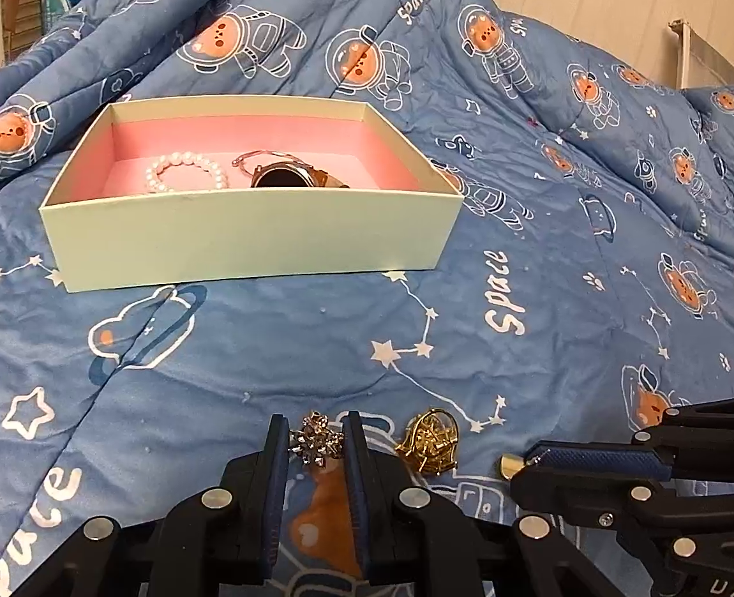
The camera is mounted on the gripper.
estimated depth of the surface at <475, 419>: 0.153 metres
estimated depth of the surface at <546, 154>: 0.452 metres
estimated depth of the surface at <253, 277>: 0.181 metres
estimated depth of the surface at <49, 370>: 0.113 metres
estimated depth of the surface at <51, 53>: 0.218 metres
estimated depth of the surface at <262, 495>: 0.078 metres
